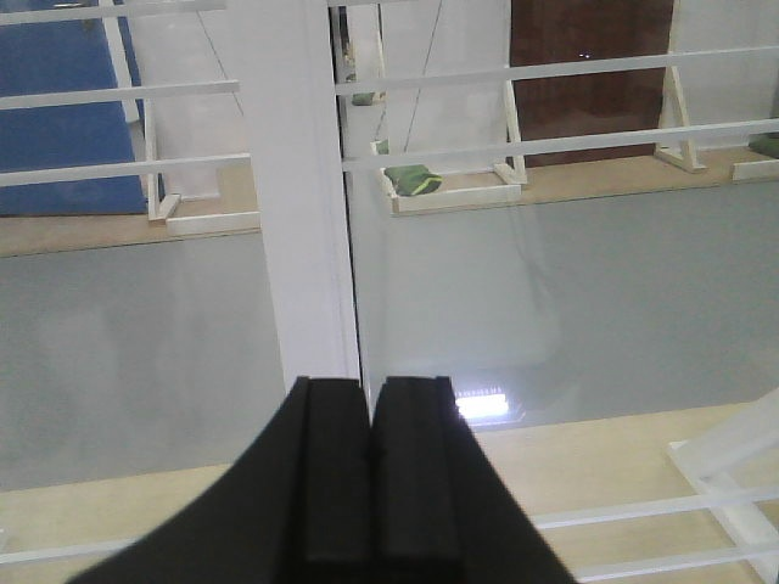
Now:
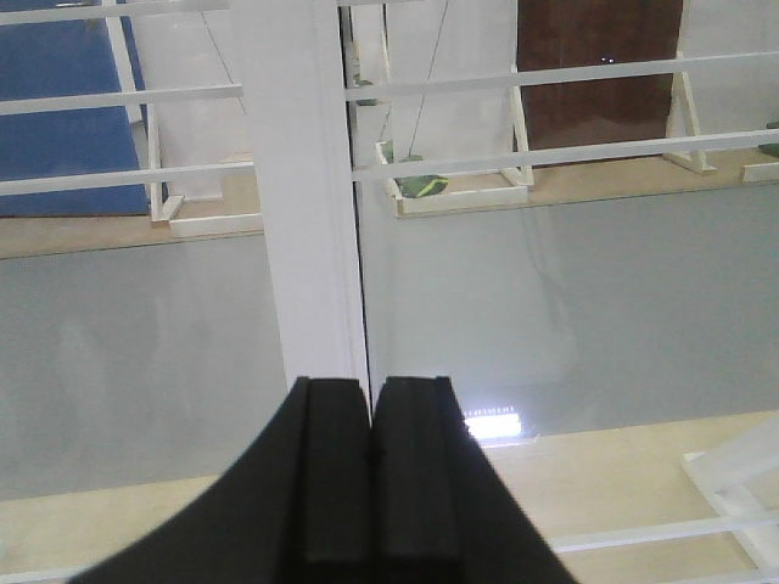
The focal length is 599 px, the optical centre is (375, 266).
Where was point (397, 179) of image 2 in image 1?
[391, 176]
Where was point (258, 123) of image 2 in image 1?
[255, 121]
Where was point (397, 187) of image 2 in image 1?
[392, 186]
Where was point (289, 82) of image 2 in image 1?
[285, 81]
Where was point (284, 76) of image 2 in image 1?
[280, 75]
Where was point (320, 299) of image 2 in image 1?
[316, 294]
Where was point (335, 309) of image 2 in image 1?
[330, 304]
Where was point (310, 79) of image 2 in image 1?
[306, 78]
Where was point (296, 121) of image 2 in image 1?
[292, 119]
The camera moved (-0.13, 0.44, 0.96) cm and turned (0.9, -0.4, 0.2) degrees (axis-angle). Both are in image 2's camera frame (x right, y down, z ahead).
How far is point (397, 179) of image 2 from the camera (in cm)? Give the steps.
In image 1: (391, 176)
Lens distortion: small
With the camera's turn undone = (391, 176) rotated by (-0.9, 0.4, -0.2) degrees = (395, 186)
Disparity in y = 186 - 179 = 7 px, too small to triangulate
Depth by eye: about 52.2 cm
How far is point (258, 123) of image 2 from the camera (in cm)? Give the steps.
In image 1: (255, 121)
Lens distortion: small
With the camera's turn undone = (255, 121) rotated by (-0.9, 0.4, -0.2) degrees = (259, 132)
Disparity in y = 132 - 123 = 9 px, too small to triangulate
Depth by eye: about 47.6 cm
